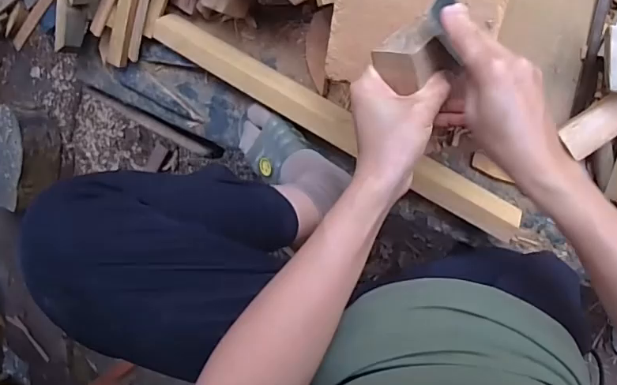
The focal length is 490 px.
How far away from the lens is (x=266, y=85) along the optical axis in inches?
25.34

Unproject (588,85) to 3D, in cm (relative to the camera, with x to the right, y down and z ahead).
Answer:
(35.1, -13.8, 53.3)

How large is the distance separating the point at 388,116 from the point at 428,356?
0.188 m

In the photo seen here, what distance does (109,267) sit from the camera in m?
0.338

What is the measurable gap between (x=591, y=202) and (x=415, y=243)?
1.020 metres

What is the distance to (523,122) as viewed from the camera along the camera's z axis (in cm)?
31.9

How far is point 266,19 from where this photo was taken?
2.239 feet

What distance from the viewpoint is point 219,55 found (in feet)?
2.153

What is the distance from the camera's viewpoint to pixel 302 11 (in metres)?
0.658

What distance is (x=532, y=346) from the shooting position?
13.51 inches

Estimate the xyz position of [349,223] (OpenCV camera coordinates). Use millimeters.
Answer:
(30, 23, 356)

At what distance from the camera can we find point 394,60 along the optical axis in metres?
0.369

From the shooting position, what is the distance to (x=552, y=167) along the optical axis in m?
0.312

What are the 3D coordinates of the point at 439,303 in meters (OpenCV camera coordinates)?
(0.096, 0.085, 0.352)
